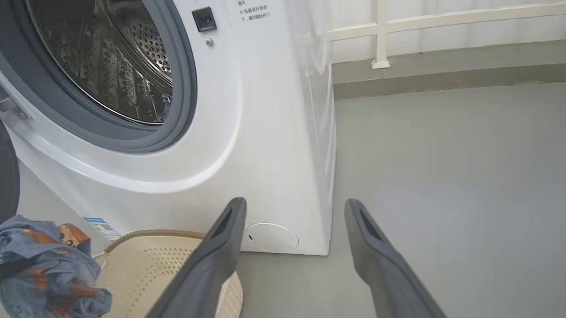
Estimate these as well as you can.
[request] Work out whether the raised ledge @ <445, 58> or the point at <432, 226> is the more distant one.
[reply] the raised ledge @ <445, 58>
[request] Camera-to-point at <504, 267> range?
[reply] about 42.8 cm
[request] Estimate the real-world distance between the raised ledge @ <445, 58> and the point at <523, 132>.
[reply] about 44.3 cm
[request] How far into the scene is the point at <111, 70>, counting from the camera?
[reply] about 52.6 cm
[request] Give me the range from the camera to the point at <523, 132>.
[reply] about 67.6 cm
